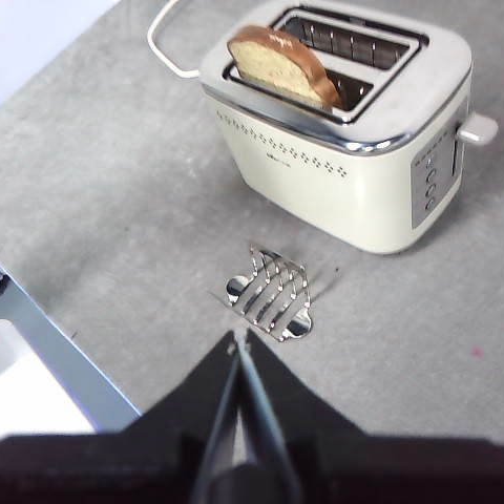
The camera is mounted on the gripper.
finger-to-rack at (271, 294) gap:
16 inches
